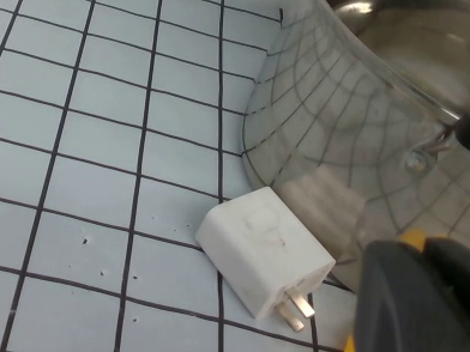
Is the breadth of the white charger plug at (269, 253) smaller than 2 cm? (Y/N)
N
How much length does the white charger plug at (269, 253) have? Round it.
Around 7 cm, longest side.
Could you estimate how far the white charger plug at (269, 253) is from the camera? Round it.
About 35 cm.
